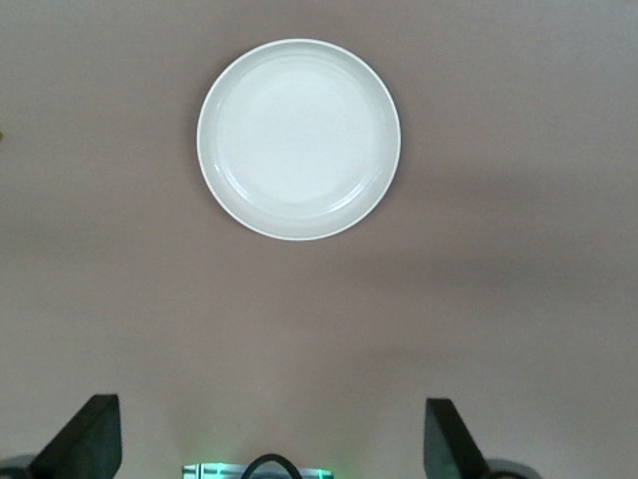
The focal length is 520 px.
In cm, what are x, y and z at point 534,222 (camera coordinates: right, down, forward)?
(23.6, -1.9, 57.0)

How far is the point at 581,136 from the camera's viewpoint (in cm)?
53.8

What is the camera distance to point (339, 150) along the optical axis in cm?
52.6

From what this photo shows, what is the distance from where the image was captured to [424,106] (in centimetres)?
51.8

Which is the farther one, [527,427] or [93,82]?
[527,427]

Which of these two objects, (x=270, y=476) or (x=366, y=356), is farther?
(x=270, y=476)

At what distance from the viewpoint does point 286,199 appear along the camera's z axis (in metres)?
0.542

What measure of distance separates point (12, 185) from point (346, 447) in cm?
50.1

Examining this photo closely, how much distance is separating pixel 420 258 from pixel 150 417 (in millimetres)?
384

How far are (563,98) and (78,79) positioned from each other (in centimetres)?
48.2

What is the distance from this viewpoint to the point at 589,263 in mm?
593

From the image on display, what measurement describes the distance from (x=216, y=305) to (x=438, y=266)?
10.02 inches

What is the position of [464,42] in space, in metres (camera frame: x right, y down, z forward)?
(0.141, -0.191, 0.497)

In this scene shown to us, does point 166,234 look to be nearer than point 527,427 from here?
Yes

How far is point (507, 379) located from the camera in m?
0.648

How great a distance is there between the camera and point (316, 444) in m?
0.673

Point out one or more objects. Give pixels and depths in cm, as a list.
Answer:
- beige plate (300, 141): 52.0 cm

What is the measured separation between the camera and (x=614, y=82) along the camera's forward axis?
0.519 metres
